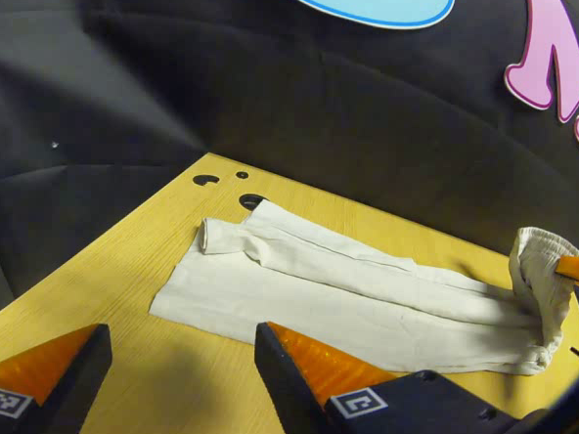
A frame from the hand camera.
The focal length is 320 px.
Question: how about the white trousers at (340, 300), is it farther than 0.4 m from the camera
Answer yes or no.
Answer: no

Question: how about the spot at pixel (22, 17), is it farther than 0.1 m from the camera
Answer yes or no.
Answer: yes

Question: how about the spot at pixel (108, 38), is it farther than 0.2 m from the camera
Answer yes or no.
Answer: yes

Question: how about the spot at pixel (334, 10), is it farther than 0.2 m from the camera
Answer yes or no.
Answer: yes

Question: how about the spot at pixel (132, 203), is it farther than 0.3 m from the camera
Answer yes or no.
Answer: yes

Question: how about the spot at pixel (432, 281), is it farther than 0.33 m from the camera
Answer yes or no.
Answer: yes

